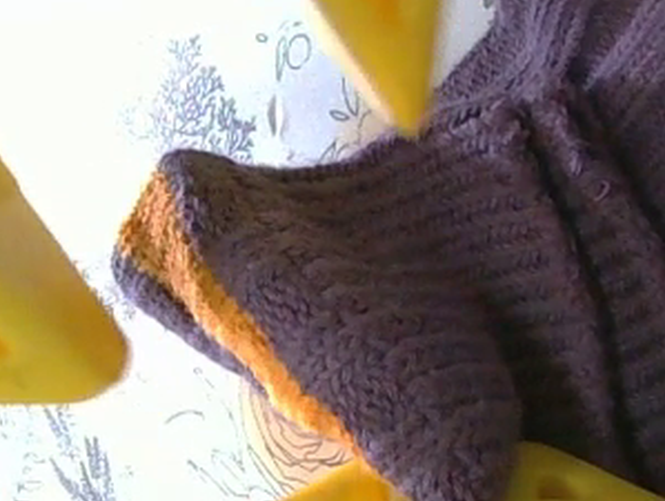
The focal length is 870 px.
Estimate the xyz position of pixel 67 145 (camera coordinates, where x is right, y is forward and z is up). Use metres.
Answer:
(-0.058, 0.199, 0.023)

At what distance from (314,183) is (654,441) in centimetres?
4.5

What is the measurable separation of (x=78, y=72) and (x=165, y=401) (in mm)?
75

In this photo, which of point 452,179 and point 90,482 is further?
point 90,482

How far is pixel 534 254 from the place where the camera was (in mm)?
91

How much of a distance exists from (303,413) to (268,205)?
0.021m

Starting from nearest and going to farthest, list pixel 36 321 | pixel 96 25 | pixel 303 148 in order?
pixel 36 321
pixel 303 148
pixel 96 25

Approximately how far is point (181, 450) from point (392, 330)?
0.330 ft

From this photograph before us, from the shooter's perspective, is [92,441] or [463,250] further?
[92,441]

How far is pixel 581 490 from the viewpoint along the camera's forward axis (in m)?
0.079

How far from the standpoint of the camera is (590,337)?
0.088m

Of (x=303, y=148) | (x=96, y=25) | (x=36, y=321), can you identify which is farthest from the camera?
(x=96, y=25)

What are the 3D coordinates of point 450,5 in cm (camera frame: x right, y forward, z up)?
(1.7, 12.5, 3.6)

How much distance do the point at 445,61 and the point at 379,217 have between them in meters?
0.040

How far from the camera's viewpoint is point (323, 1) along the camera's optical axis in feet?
0.235

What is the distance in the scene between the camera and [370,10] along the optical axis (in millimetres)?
73

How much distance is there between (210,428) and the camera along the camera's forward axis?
0.166 meters

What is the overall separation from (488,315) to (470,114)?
23 mm

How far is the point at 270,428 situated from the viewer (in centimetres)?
15.5

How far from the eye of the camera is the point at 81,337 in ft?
0.266

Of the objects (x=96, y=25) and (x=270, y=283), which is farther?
(x=96, y=25)

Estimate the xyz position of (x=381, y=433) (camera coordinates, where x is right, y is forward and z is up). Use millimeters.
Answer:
(4, 78, -16)

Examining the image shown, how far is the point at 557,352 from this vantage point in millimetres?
90
